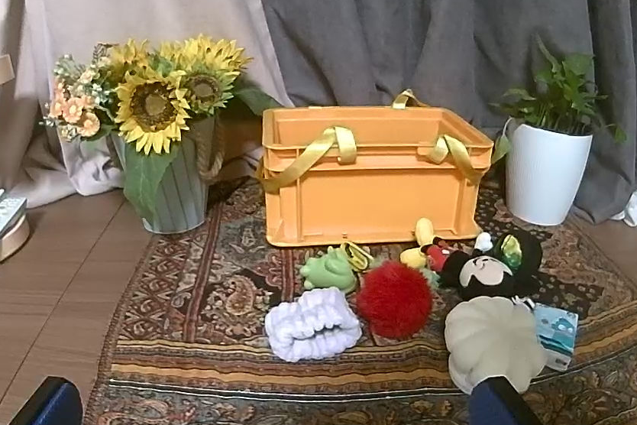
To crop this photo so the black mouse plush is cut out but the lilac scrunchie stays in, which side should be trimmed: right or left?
right

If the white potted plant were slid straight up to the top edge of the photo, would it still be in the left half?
no

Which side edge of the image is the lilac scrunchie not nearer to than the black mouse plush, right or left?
right

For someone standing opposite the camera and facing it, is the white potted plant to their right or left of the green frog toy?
left

